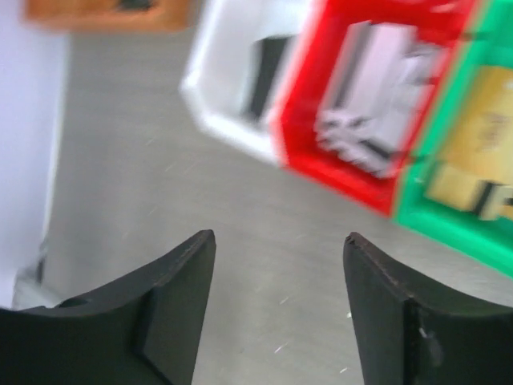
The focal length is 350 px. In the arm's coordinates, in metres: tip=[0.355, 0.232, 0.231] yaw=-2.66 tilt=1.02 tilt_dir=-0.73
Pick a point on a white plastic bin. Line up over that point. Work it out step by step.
White plastic bin: at (239, 22)
Where the gripper would land: (390, 225)
Offset right in the picture ≈ -0.139 m
Offset up in the picture ≈ 0.215 m
Picture right, in the arm's axes = (cos(yaw), sin(yaw)) = (cos(-2.66), sin(-2.66)) = (-0.886, -0.463)
Picture up, in the arm's axes = (-sin(yaw), cos(yaw)) = (0.463, -0.886)
Move = offset right × picture right + offset up × picture up = -0.139 × (-0.886, -0.463) + 0.215 × (0.463, -0.886) = (0.223, -0.126) m
Goal = tip + move = (0.355, 0.232) + (0.223, -0.126) = (0.578, 0.106) m
Distance to move = √(0.223² + (-0.126)²) = 0.256 m
Already lined up (within 0.02 m)? 0.256 ≥ 0.02, so no
